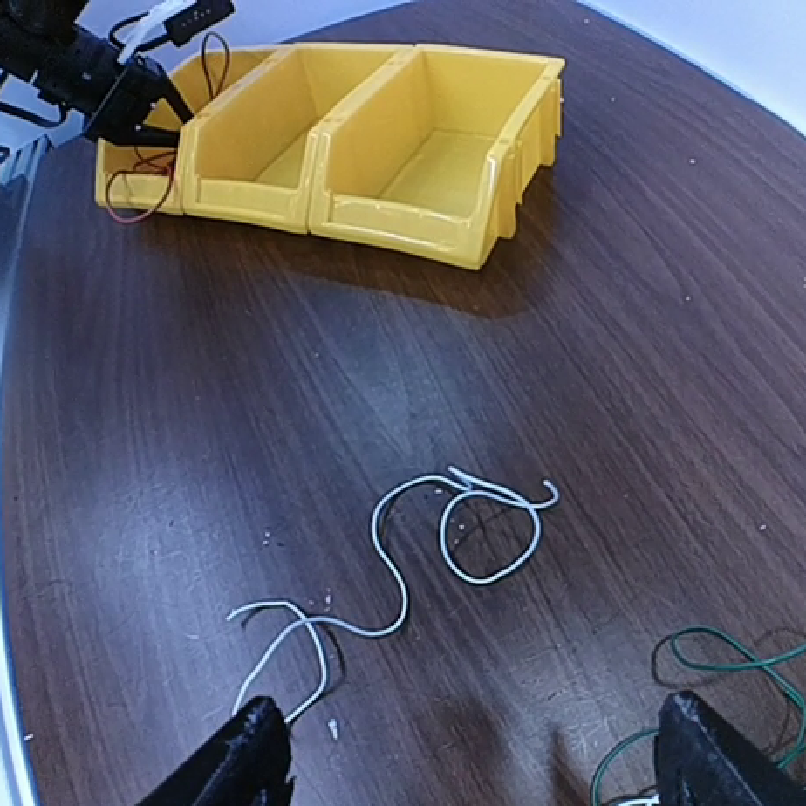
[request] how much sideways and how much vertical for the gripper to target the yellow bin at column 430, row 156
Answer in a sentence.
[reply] Jog 1.2 inches to the left and 3.9 inches up.
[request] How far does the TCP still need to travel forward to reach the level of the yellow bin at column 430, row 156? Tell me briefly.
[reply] 16.3 inches more.
